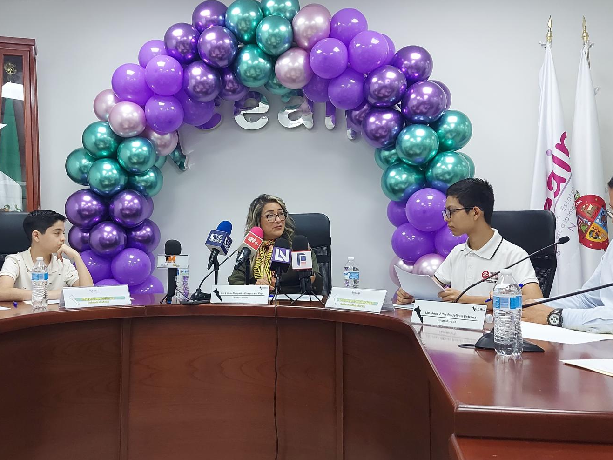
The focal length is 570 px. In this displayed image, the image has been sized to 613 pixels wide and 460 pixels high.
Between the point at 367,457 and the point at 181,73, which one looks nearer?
the point at 367,457

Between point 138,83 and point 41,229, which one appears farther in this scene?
point 138,83

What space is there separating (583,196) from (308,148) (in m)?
1.69

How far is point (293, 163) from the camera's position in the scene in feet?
12.9

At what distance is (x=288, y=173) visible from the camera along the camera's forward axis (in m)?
3.94

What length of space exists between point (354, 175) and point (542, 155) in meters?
1.14

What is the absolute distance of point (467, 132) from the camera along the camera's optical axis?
130 inches

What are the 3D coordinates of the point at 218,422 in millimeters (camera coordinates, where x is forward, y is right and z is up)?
(2150, -332, -725)

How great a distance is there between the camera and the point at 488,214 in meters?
2.41

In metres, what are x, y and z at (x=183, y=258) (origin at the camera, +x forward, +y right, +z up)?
(2.22, -0.49, -0.11)

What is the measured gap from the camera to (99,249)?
10.7 feet

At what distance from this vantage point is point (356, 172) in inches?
154

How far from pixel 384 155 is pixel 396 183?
0.21 metres

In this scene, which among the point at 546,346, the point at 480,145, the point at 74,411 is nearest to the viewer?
the point at 546,346

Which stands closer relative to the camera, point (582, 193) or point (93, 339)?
point (93, 339)

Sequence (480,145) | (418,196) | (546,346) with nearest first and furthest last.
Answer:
1. (546,346)
2. (418,196)
3. (480,145)

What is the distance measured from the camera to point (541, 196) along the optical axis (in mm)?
3560

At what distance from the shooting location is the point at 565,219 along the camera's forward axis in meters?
3.45

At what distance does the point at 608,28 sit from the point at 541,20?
1.33ft

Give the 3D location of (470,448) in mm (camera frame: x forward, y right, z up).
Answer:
(745, 205, -274)

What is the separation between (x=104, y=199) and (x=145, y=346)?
147 centimetres

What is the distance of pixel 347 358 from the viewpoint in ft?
6.91

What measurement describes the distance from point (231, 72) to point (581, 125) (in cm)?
211
